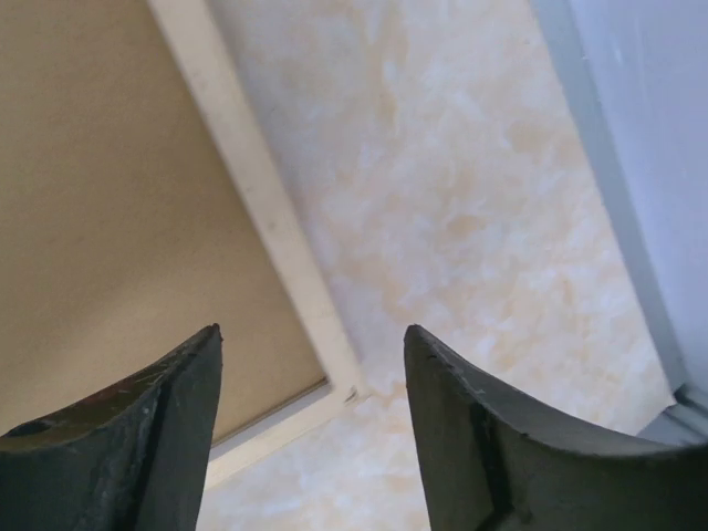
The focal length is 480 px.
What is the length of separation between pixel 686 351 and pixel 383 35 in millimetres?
356

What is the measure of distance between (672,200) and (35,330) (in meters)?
0.325

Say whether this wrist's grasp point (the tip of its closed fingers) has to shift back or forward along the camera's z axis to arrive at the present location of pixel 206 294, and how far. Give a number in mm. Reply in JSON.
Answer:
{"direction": "forward", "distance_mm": 53}

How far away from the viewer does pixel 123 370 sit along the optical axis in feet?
0.650

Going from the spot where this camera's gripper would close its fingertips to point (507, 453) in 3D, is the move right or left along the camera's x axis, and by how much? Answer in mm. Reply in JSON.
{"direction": "right", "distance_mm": 34}

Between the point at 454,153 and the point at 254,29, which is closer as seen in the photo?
the point at 254,29

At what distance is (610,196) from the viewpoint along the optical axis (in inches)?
11.17

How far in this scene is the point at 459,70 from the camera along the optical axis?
0.212m

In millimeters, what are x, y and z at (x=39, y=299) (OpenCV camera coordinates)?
(-120, 13, 174)

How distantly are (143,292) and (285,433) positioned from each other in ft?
0.352

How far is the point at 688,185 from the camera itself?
26.1 centimetres

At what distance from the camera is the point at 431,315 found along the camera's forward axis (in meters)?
0.258

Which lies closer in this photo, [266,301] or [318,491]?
[266,301]

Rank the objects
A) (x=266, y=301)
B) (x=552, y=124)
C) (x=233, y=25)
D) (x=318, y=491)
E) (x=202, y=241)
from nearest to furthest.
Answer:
(x=233, y=25)
(x=202, y=241)
(x=266, y=301)
(x=552, y=124)
(x=318, y=491)

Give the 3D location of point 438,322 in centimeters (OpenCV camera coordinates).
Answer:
(4.5, 3.1, 26.2)

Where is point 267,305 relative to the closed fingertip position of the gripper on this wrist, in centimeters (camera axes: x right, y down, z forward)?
(-2.7, -0.3, 6.7)

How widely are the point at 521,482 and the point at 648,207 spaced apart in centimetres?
28.5

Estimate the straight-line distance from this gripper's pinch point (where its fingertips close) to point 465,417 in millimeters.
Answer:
69

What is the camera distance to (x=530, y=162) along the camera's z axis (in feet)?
0.813

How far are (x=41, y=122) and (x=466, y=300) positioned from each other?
0.210m

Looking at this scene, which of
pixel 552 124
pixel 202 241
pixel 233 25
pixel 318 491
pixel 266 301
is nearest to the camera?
pixel 233 25

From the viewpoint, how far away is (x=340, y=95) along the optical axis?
0.636 ft

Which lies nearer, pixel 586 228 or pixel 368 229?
pixel 368 229

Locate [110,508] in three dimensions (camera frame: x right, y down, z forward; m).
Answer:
(-0.034, 0.034, 0.064)

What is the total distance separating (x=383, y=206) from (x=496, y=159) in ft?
0.209

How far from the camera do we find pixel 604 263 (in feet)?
0.990

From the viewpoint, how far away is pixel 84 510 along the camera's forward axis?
0.057 meters
